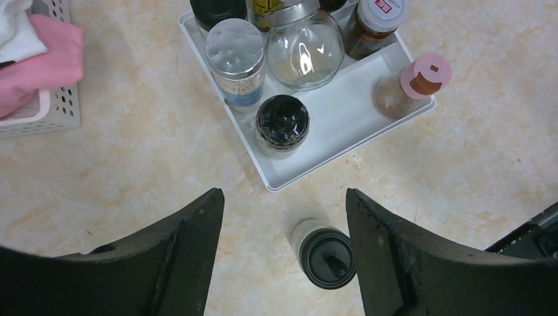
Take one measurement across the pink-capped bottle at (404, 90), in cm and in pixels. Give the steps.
Physical size ≈ 11.5 cm
Edges: (375, 108), (450, 64)
Apparent size = √((450 - 375)² + (108 - 64)²) = 87 px
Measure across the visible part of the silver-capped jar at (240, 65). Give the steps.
Physical size ≈ 5.2 cm
Edges: (211, 69), (264, 62)
Apparent size = √((264 - 211)² + (69 - 62)²) = 53 px
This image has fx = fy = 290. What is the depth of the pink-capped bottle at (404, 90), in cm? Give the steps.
Depth = focal length × physical size / apparent size = 290 × 11.5 / 87 = 38.3 cm
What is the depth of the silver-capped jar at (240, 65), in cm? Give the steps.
Depth = focal length × physical size / apparent size = 290 × 5.2 / 53 = 28.5 cm
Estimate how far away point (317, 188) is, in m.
0.419
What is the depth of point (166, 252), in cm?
7.6
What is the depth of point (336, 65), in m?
0.353
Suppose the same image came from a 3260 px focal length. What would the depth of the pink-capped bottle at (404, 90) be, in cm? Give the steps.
Depth = focal length × physical size / apparent size = 3260 × 11.5 / 87 = 430.9 cm
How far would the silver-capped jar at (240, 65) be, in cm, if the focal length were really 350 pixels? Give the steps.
Depth = focal length × physical size / apparent size = 350 × 5.2 / 53 = 34.3 cm
